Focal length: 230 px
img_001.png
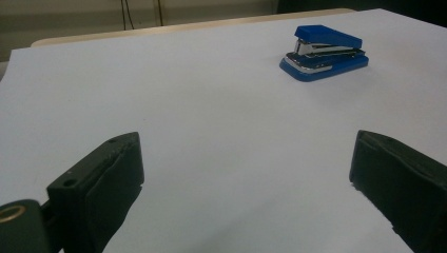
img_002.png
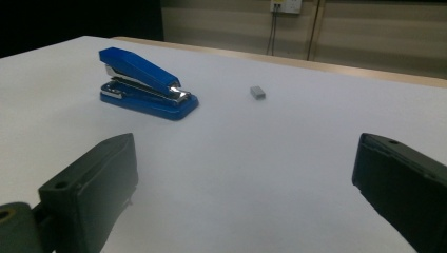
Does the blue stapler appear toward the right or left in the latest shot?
left

